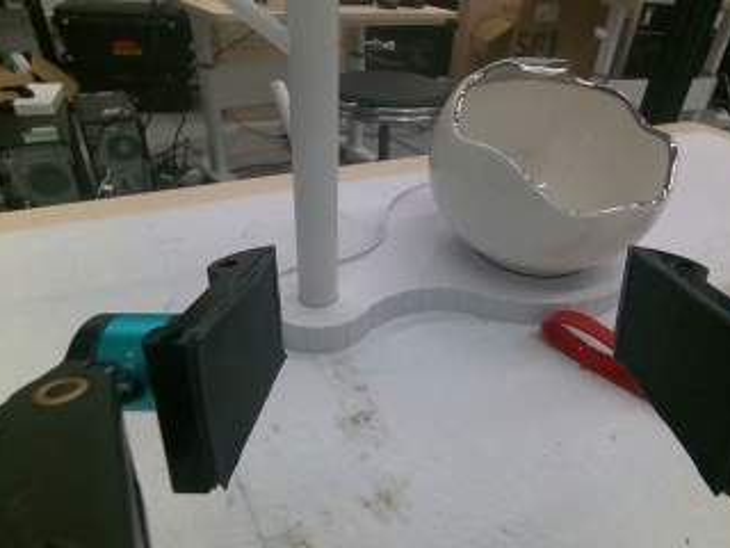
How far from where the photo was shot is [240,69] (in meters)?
1.760

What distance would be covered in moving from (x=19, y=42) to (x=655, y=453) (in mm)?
3053

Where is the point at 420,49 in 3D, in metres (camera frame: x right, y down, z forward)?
(0.309, -1.230, 2.687)

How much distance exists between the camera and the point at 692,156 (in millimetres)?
526

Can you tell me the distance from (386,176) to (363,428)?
0.867 feet

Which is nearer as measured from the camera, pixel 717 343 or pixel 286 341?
pixel 717 343

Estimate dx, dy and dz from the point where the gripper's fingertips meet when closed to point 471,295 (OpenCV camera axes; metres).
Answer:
(0.040, 0.004, 0.158)

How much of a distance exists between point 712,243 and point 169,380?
0.413m

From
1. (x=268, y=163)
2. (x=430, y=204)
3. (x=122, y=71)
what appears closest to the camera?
(x=430, y=204)

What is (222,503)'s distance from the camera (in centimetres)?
17.9

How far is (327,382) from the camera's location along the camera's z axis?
22.8 centimetres

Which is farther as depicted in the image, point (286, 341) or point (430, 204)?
point (430, 204)

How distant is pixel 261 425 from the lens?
207 millimetres

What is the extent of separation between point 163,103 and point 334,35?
268.6 centimetres

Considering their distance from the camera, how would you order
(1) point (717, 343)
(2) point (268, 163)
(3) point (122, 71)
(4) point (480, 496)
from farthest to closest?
(3) point (122, 71) → (2) point (268, 163) → (4) point (480, 496) → (1) point (717, 343)

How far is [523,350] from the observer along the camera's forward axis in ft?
0.822

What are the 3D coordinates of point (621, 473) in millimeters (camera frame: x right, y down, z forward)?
(103, 81, 191)

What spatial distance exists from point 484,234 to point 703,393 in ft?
0.628

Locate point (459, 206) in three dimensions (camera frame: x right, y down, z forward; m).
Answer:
(0.051, -0.036, 0.264)

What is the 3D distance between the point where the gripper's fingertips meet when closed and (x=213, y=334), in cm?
5.5

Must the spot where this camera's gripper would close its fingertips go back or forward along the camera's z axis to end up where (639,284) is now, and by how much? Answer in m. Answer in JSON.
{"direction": "back", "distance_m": 0.018}

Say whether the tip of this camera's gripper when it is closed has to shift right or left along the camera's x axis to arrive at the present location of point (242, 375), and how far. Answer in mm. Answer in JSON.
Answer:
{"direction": "left", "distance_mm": 40}

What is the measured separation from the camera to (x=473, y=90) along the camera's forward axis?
0.284m

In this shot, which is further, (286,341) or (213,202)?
(213,202)

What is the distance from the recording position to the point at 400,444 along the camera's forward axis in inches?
7.92

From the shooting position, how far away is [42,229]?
1.100 ft

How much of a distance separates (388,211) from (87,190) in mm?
1267
